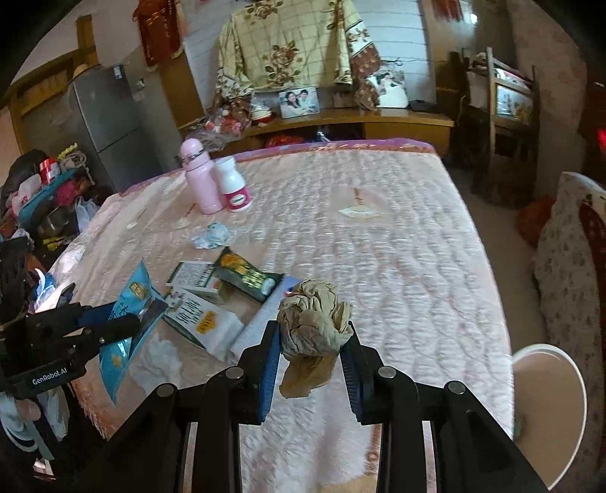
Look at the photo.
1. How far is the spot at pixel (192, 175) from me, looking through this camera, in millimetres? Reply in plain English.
I'd say 400 millimetres.
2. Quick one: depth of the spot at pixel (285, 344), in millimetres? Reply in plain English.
Looks like 114 millimetres.
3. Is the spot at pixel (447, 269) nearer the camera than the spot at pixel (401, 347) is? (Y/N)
N
